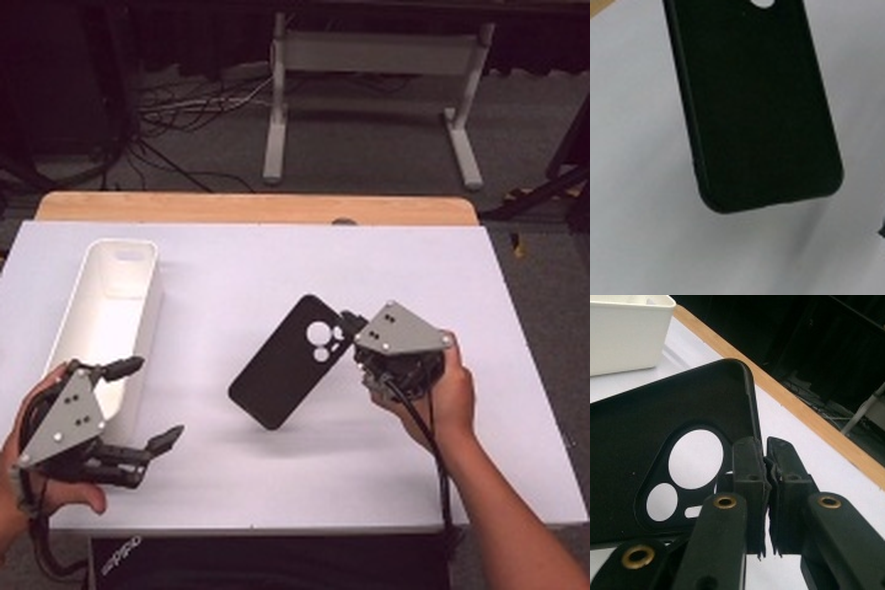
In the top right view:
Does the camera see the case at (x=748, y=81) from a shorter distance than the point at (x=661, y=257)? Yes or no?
Yes

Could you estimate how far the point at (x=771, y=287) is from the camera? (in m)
Approximately 0.247 m

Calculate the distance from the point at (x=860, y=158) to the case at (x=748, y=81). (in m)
Approximately 0.121 m

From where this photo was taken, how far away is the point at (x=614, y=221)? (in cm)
Approximately 29.8 cm

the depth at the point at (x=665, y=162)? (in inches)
Approximately 13.4 in

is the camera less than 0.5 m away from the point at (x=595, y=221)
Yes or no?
Yes

